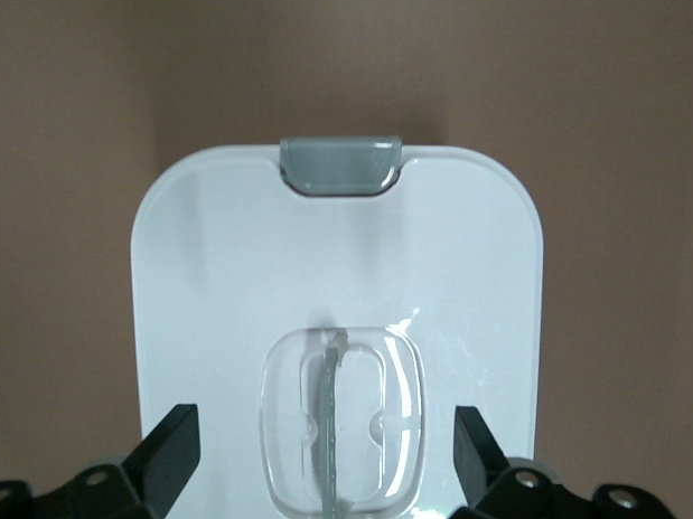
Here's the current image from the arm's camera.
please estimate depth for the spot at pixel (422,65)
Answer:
Approximately 0.380m.
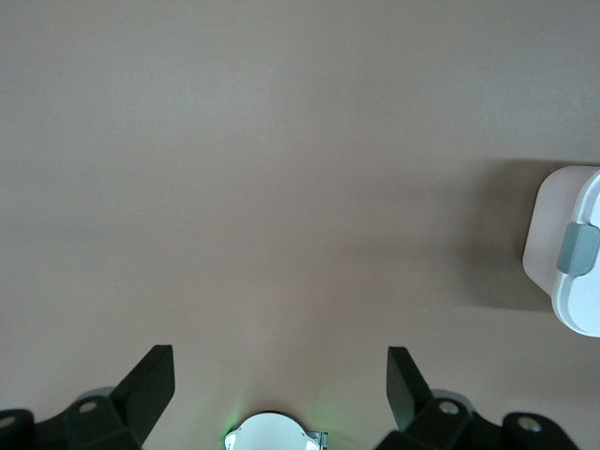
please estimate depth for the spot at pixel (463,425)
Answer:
Approximately 0.097m.
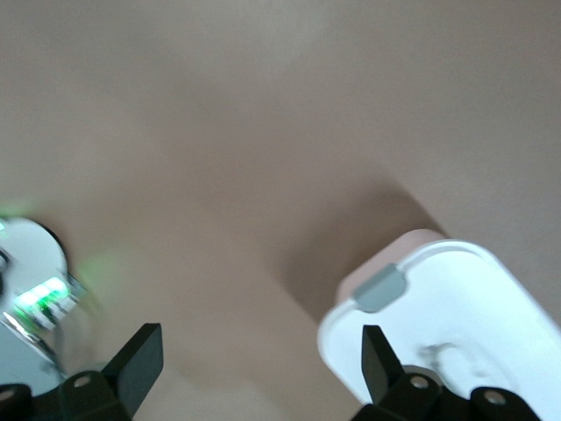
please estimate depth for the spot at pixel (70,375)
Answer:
Approximately 0.703m.
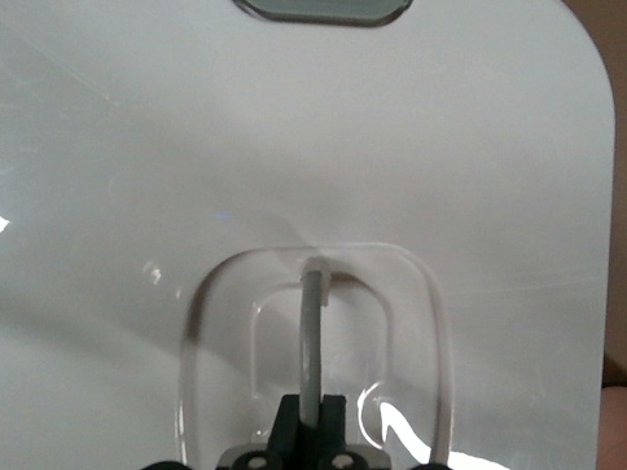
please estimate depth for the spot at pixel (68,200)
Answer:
Approximately 0.164m.
